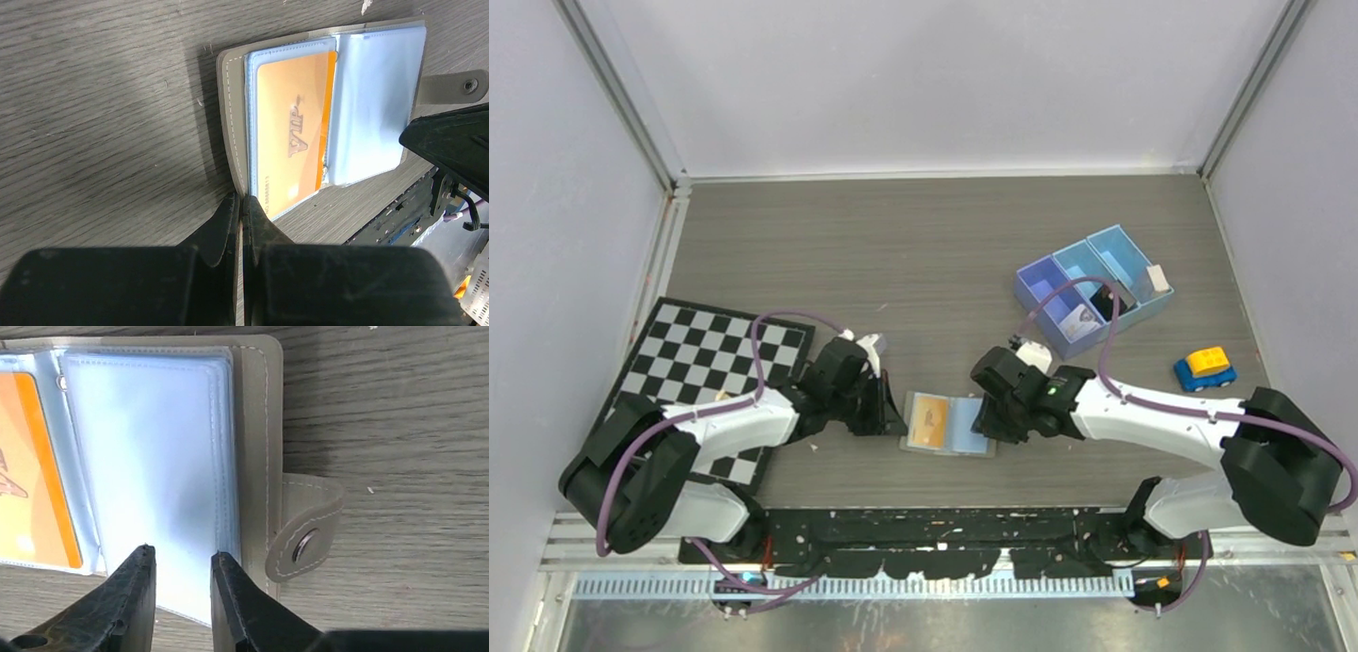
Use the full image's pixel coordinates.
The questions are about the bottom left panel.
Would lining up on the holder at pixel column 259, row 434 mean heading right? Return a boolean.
true
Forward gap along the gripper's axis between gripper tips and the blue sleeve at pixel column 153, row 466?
It's 0.9 inches.
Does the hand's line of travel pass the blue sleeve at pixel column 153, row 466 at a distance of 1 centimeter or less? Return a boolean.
false
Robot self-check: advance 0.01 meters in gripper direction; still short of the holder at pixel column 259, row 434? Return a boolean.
true
